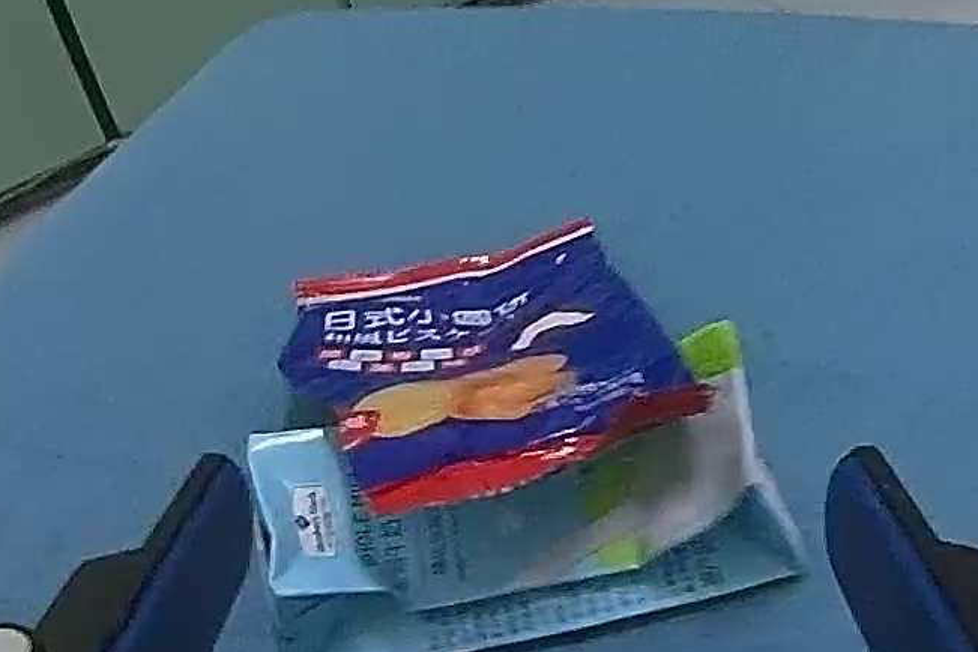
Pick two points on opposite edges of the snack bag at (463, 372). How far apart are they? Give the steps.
True size ≈ 8.0 cm
Opposite edges: (313, 405), (663, 330)
Apparent size = sqrt((663 - 313)^2 + (405 - 330)^2) = 358 px
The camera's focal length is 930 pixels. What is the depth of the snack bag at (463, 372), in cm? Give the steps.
Distance from the camera = focal length * true size / apparent size = 930 * 8.0 / 358 = 20.8 cm
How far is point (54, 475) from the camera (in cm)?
24.4
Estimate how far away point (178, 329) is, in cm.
28.9
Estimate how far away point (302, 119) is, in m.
0.386
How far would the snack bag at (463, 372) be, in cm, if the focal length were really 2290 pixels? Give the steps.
Distance from the camera = focal length * true size / apparent size = 2290 * 8.0 / 358 = 51.2 cm
